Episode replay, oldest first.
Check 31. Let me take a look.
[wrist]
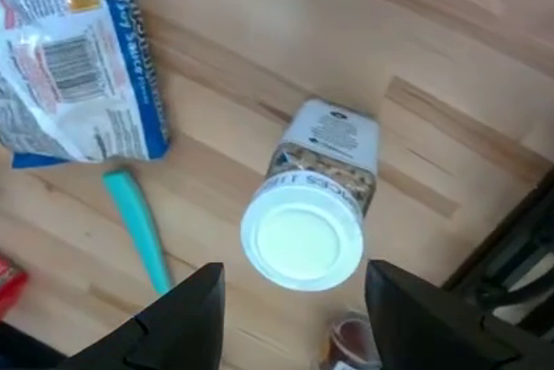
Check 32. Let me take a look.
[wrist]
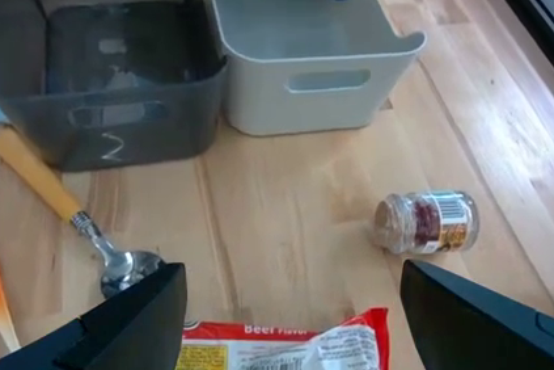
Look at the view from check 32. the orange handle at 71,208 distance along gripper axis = 16 centimeters
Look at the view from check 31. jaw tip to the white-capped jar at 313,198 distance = 4 centimeters
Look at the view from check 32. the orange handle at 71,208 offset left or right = Left by 14 centimeters
